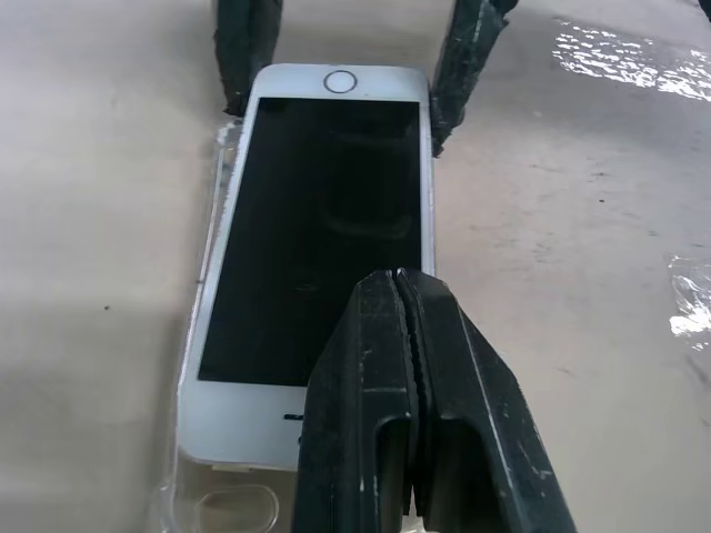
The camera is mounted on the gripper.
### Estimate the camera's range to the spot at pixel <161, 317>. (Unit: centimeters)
10.8 cm

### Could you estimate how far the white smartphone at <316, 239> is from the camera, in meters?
0.110 m

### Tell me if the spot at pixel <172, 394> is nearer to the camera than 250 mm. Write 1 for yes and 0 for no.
1

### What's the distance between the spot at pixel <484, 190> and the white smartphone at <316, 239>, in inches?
2.4 in

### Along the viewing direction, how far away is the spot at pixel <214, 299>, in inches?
4.0 in

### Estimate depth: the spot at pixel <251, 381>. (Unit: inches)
3.6 in

